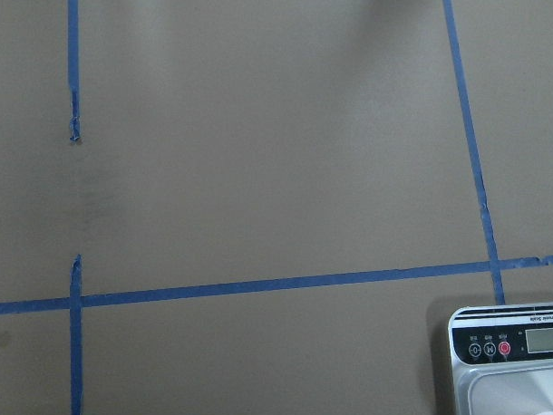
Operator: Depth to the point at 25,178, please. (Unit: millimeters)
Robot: 385 millimeters.
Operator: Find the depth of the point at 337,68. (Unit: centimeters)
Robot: 44.5 centimeters.
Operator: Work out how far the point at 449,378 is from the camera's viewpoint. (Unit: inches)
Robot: 15.8 inches.
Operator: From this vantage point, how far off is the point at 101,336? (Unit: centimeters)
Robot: 36.9 centimeters.
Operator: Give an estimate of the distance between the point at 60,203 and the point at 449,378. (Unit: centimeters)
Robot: 39.9 centimeters.
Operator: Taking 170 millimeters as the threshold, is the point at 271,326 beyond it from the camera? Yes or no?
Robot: Yes.
